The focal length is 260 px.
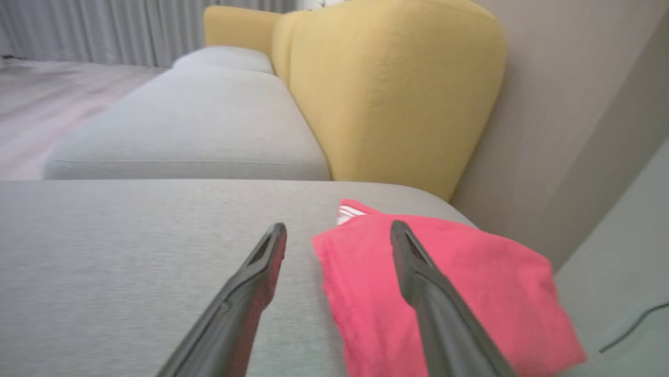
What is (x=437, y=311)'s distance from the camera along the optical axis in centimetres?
7.0

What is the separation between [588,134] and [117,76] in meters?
3.237

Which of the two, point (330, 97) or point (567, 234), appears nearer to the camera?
point (567, 234)

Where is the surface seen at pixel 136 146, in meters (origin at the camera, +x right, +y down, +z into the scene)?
(-0.378, -0.120, 0.482)

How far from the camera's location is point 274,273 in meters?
0.090

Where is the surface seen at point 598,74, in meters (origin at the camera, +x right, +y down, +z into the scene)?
(0.418, -0.215, 0.384)

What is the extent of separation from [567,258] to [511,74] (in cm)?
40.7

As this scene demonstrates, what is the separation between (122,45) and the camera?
269.9 cm

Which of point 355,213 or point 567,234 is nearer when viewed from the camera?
point 355,213

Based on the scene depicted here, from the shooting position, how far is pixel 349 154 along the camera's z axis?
566 mm

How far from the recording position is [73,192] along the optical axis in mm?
299

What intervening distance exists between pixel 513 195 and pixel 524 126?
138 mm

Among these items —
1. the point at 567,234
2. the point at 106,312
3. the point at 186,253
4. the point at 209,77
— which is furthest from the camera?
the point at 209,77

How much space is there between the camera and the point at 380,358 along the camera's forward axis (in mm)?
147

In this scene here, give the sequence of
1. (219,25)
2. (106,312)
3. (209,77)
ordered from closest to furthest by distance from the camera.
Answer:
(106,312) < (209,77) < (219,25)

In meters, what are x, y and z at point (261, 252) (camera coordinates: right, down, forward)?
(-0.027, 0.015, 0.093)

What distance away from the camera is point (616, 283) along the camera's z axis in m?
0.464

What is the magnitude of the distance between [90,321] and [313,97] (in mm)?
801

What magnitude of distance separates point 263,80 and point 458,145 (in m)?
0.938

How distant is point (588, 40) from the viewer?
0.388 meters

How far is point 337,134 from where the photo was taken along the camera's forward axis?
23.74 inches

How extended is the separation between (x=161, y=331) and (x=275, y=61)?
2143 millimetres

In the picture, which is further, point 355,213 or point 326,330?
point 355,213
